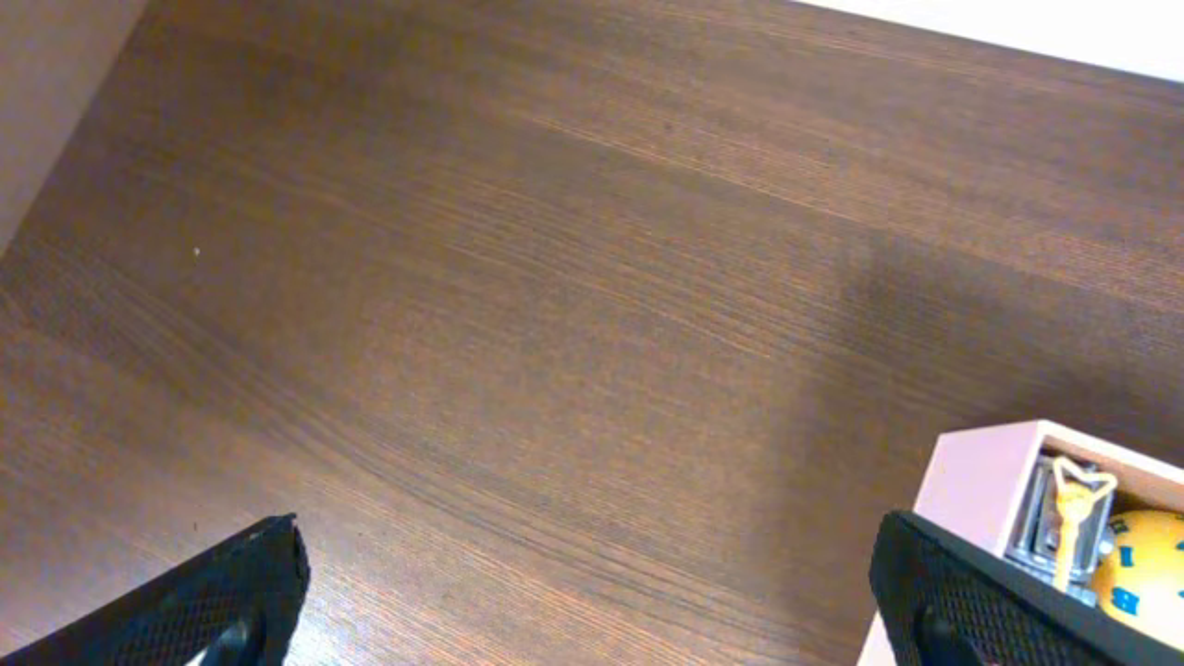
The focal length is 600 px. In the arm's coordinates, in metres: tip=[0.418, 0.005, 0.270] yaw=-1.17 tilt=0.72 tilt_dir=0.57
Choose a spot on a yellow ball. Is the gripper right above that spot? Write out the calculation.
Yellow ball: pixel (1136, 583)
Where the gripper would land: (658, 503)
Error right in the picture ≈ 0.216 m
Error up in the picture ≈ -0.033 m
Picture right, in the arm's axes = (cos(yaw), sin(yaw)) = (cos(-1.17), sin(-1.17)) = (0.390, -0.921)
Picture up, in the arm's axes = (-sin(yaw), cos(yaw)) = (0.921, 0.390)
Move = error right × picture right + error up × picture up = 0.216 × (0.390, -0.921) + (-0.033) × (0.921, 0.390) = (0.054, -0.212) m
Goal = tip + move = (0.418, 0.005) + (0.054, -0.212) = (0.472, -0.207) m
Length of the move = √(0.054² + (-0.212)²) = 0.219 m
Lined up (within 0.02 m)? 0.219 ≥ 0.02, so no
